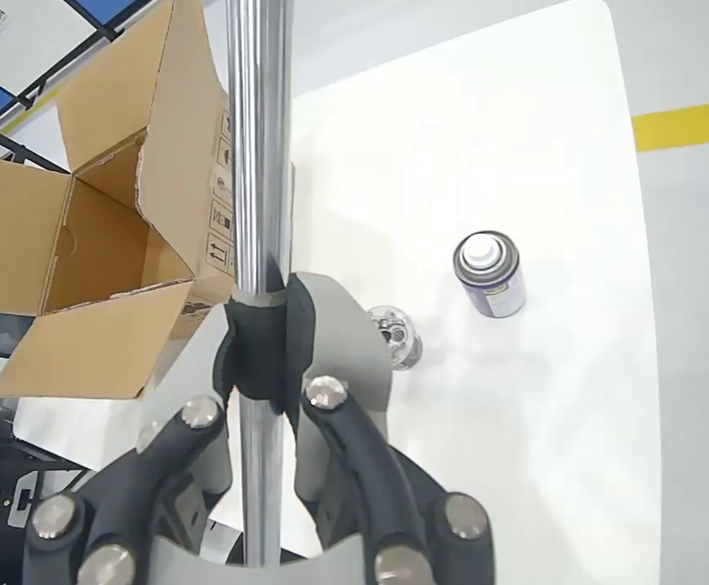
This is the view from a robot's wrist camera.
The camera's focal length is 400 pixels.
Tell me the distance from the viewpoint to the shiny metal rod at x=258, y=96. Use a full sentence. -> The range from the camera to the shiny metal rod at x=258, y=96 is 9.7 centimetres.
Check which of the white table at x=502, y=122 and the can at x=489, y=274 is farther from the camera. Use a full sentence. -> Ranking the white table at x=502, y=122 and the can at x=489, y=274 by depth, the farther comes out as the white table.
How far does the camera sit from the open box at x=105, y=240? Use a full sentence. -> The open box at x=105, y=240 is at a depth of 56.9 centimetres.
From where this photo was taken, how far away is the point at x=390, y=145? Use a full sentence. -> From where the picture was taken, the point at x=390, y=145 is about 49.9 centimetres away.
